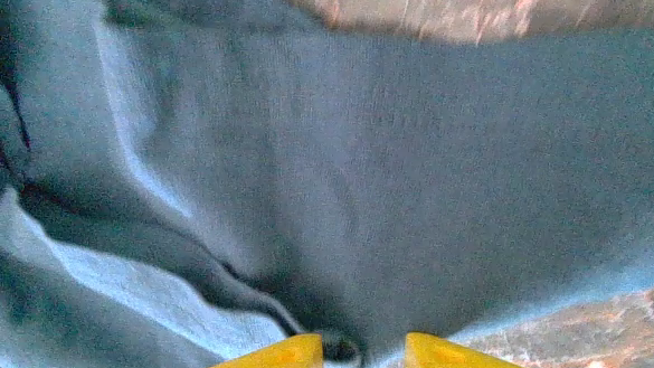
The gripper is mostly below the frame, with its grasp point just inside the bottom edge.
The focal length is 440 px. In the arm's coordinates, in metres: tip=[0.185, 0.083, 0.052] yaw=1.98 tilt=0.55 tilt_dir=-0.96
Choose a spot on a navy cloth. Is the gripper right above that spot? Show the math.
Navy cloth: at (235, 176)
Going straight down, the gripper lands at: (407, 291)
Offset right in the picture ~ -0.047 m
Offset up in the picture ~ 0.023 m
Picture right, in the arm's axes = (cos(yaw), sin(yaw)) = (cos(1.98), sin(1.98)) = (-0.398, 0.917)
Picture up, in the arm's axes = (-sin(yaw), cos(yaw)) = (-0.917, -0.398)
Move = offset right * picture right + offset up * picture up = -0.047 * (-0.398, 0.917) + 0.023 * (-0.917, -0.398) = (-0.002, -0.052) m
Goal = tip + move = (0.185, 0.083) + (-0.002, -0.052) = (0.183, 0.031) m
Distance to move = sqrt((-0.002)**2 + (-0.052)**2) = 0.052 m
Lined up (within 0.02 m)? 0.052 >= 0.02, so no
